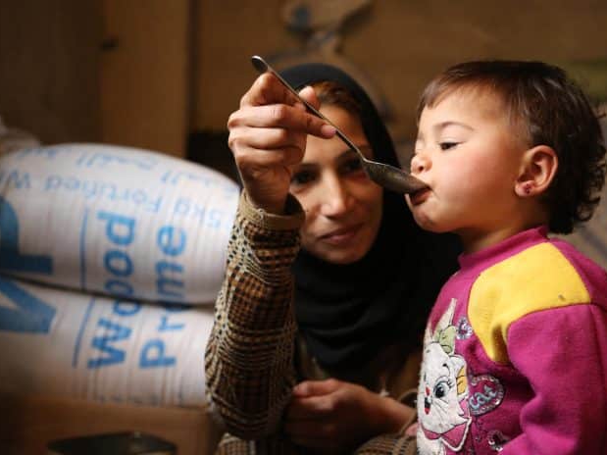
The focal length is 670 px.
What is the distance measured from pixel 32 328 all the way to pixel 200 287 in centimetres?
29

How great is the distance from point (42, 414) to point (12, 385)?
7 cm

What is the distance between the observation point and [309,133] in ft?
2.30

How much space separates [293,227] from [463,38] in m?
1.43

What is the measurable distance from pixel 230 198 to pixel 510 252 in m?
0.59

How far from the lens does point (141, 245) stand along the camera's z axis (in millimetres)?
1119

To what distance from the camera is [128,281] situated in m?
1.16

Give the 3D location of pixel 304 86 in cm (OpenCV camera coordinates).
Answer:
(0, -21, 100)

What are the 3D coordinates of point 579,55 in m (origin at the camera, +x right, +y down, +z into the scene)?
(0.81, -0.50, 1.96)

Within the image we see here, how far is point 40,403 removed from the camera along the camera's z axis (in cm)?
112

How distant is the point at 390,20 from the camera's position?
1.97 meters

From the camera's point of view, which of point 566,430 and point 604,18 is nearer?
point 566,430

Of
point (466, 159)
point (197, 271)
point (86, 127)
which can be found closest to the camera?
point (466, 159)

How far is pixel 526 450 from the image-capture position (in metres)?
0.57

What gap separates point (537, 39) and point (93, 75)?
1275 mm

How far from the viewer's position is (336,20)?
1929 mm

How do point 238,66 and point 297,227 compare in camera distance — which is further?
point 238,66

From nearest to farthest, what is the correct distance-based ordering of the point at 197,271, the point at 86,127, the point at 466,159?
1. the point at 466,159
2. the point at 197,271
3. the point at 86,127

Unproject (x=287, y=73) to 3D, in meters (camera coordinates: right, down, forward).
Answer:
(-0.02, -0.24, 1.05)

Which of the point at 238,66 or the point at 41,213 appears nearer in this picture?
the point at 41,213

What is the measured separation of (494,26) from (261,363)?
4.87 ft

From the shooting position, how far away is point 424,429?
27.8 inches

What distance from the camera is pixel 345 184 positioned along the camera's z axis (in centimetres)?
93
